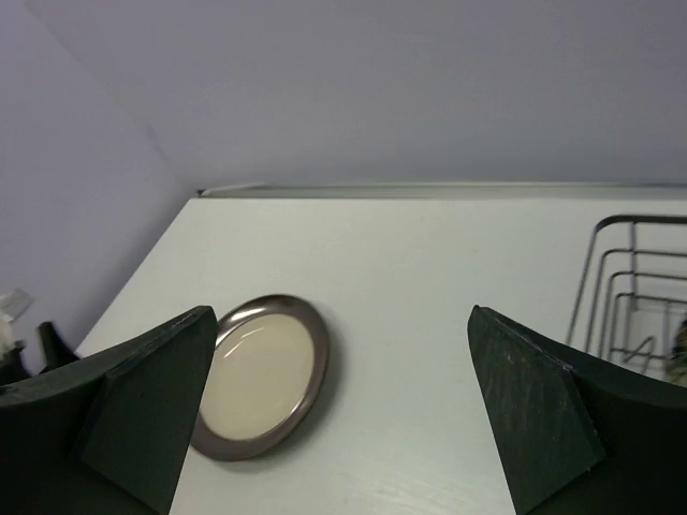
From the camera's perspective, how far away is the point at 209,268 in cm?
75.0

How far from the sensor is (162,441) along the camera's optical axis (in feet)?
0.349

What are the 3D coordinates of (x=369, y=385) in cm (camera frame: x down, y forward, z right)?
(14.8, 48.2, 3.4)

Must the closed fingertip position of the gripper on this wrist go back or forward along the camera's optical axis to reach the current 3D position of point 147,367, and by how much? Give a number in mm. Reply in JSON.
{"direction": "back", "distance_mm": 51}

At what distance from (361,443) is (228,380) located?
0.218m

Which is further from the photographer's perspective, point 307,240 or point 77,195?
point 77,195

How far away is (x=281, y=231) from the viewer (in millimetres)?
736

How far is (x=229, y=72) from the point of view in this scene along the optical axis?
25.86 inches

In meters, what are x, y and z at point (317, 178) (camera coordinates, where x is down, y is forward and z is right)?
(-0.144, 0.791, -0.042)

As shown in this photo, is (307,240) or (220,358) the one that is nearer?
(220,358)

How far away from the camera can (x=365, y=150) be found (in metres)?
0.683

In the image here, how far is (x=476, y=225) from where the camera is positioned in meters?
0.569

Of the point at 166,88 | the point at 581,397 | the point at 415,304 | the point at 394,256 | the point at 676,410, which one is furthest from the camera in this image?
the point at 166,88

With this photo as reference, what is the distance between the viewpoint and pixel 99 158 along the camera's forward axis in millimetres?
814

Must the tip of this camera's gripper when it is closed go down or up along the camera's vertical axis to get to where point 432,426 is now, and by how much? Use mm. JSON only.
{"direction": "down", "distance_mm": 152}

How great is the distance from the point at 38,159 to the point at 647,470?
901mm

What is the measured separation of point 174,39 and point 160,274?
412 millimetres

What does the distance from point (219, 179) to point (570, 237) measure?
27.83 inches

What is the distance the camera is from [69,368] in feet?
0.295

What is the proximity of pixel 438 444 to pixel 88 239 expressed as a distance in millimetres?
737

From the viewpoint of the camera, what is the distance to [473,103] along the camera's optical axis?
0.533 m

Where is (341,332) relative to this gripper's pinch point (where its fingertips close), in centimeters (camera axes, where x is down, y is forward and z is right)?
(7.7, 39.7, 0.3)

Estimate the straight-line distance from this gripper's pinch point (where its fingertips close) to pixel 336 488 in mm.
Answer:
349

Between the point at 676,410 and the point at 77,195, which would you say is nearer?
the point at 676,410

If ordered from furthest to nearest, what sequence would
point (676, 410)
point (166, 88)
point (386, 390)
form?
point (166, 88) > point (386, 390) > point (676, 410)

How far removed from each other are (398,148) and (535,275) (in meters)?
0.283

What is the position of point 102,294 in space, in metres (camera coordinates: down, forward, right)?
(0.077, 0.841, -0.475)
